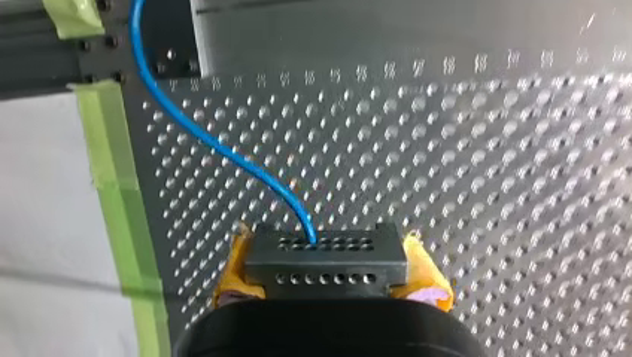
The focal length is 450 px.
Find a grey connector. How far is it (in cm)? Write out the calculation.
Location: (325, 259)
Endpoints: (245, 261), (406, 261)
Apparent size = 406 - 245 = 161 px
True size: about 4.0 cm
Depth = focal length * true size / apparent size = 450 * 4.0 / 161 = 11.2 cm
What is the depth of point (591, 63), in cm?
27.9
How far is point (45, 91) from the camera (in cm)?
41.8
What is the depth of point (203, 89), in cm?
36.6
